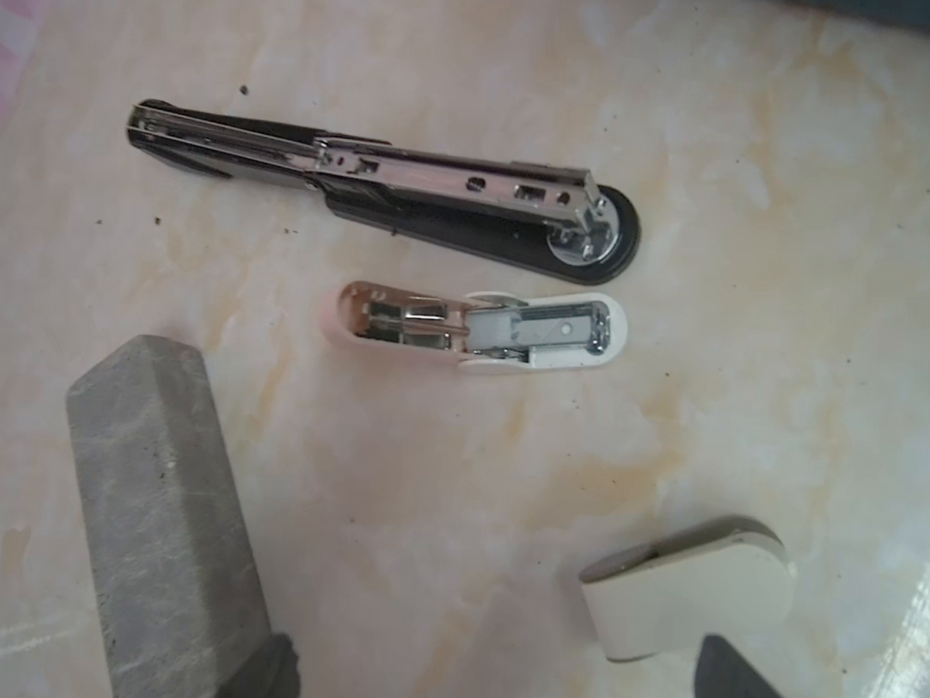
Input: If objects were handed over in order from the top of the image to the bottom, which of the black stapler located at column 380, row 189 or the small pink-and-white stapler located at column 474, row 325 would be handed over first?
A: the black stapler B: the small pink-and-white stapler
Output: A
Input: After swapping the grey speckled block located at column 156, row 507 with the small pink-and-white stapler located at column 474, row 325, is the grey speckled block located at column 156, row 507 on the right or left side of the small pink-and-white stapler located at column 474, row 325, as seen by the camera?
A: left B: right
Output: B
Input: Measuring horizontal pixel position from the image's left edge, is the grey speckled block located at column 156, row 507 farther from that edge than the black stapler located at column 380, row 189?
A: no B: yes
Output: A
